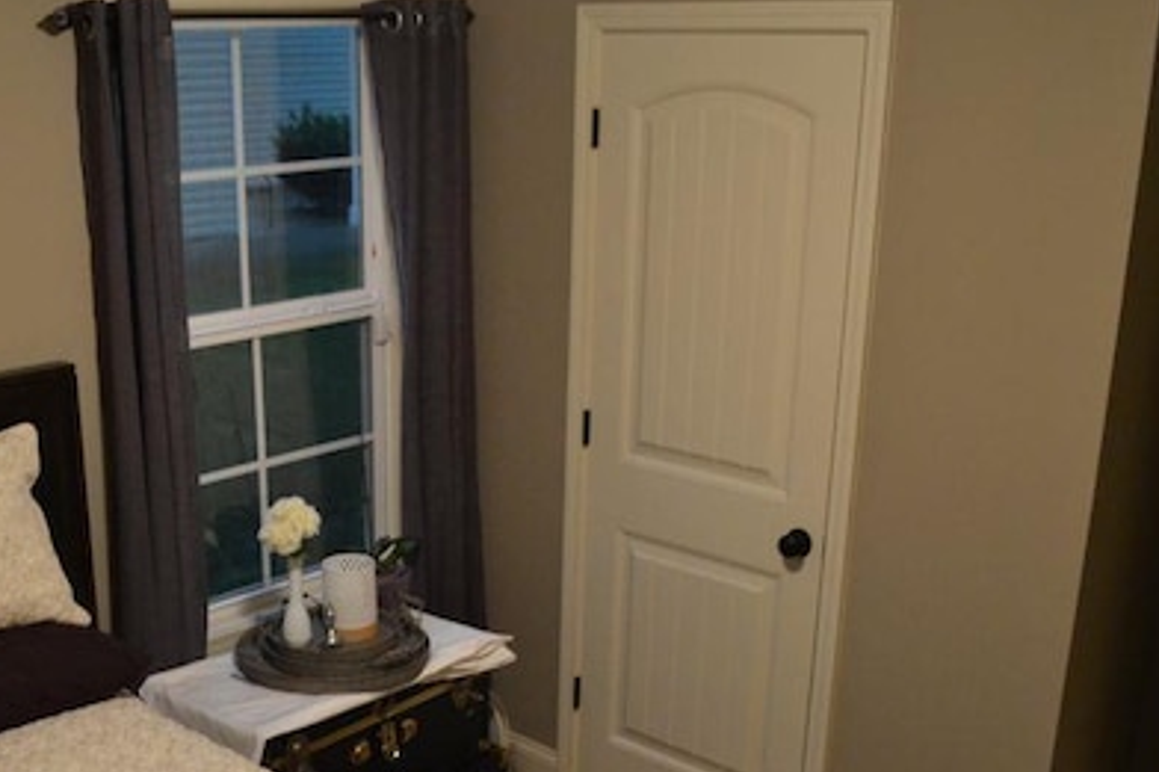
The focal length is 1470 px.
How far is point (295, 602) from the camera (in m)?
3.229
